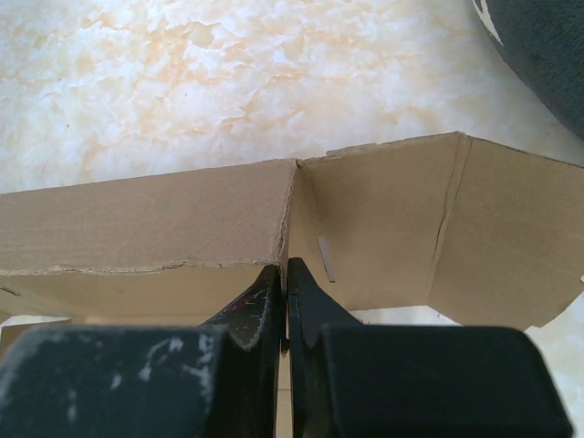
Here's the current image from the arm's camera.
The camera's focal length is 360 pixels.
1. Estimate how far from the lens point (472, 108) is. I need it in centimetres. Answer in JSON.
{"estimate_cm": 29.2}
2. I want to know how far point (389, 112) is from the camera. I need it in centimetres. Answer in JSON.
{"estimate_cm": 30.5}
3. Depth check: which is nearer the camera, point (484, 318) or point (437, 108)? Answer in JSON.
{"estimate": "point (484, 318)"}
